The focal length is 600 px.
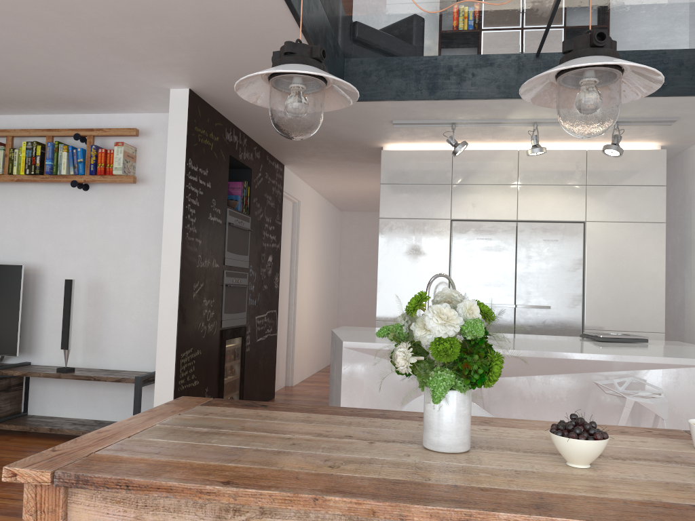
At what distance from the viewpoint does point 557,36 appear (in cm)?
379

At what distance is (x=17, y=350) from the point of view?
460cm

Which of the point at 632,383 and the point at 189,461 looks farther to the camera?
the point at 632,383

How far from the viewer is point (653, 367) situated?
3.19 m

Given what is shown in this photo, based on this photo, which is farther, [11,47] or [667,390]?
[11,47]

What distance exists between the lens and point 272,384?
6.32 meters

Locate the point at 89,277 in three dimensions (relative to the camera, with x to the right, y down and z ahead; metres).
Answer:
(-2.04, 0.14, 4.75)

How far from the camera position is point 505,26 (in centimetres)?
368

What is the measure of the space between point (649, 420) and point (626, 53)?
7.71 feet

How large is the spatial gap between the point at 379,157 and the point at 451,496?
497cm

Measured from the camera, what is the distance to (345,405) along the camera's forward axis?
343cm

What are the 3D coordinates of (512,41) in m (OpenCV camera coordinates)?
(1.06, -1.41, 3.88)

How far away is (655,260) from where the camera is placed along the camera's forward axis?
16.4 feet

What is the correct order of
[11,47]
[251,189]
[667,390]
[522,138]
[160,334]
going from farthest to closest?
[251,189] > [522,138] > [160,334] > [11,47] > [667,390]

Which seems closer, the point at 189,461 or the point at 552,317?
the point at 189,461

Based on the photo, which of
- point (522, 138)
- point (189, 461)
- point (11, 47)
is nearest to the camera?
point (189, 461)

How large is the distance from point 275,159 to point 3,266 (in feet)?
8.86

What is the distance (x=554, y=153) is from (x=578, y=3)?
1.97 meters

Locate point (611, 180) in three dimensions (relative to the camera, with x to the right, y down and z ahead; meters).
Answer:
(2.24, -0.68, 5.09)

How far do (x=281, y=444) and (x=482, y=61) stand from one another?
3.27 meters

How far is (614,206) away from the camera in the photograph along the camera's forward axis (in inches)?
200

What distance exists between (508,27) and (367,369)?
2.24 meters

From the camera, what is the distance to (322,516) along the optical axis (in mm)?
1286
